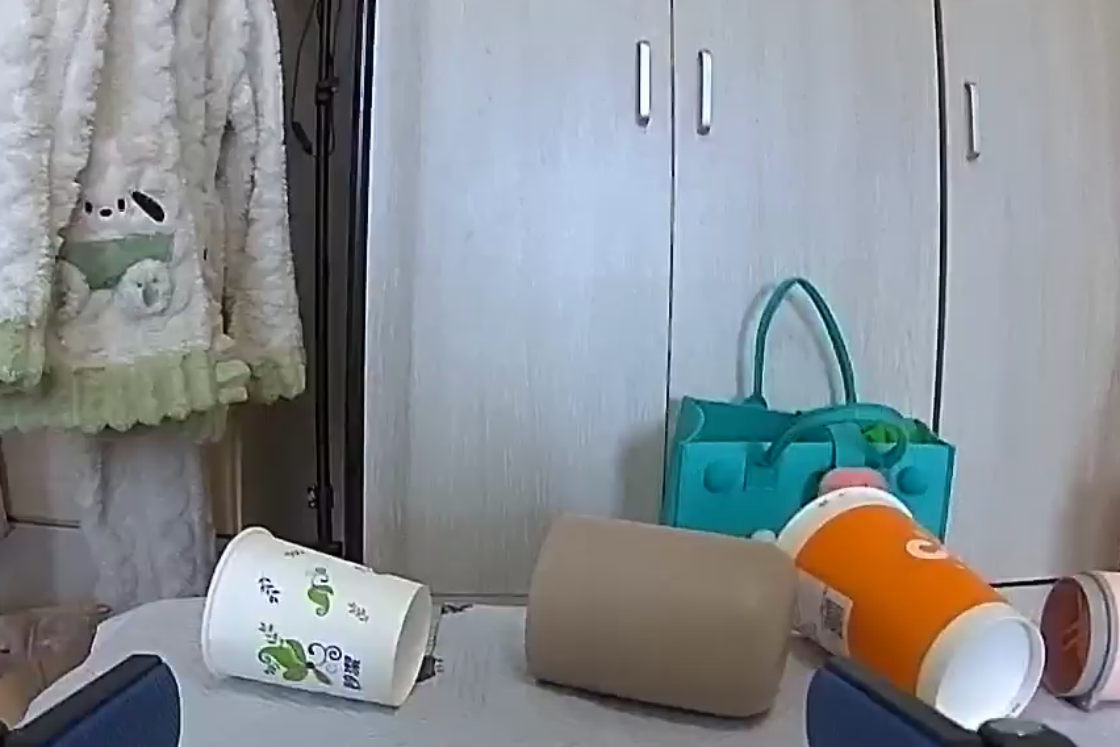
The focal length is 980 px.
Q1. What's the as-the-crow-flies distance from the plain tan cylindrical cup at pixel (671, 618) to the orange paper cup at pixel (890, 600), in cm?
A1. About 10.1 cm

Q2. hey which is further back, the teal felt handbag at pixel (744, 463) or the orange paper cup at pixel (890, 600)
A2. The teal felt handbag

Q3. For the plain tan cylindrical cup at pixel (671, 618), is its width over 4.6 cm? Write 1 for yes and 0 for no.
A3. 1

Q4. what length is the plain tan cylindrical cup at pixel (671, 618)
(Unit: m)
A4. About 0.106 m

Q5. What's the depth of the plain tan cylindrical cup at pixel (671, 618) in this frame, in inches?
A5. About 14.9 in

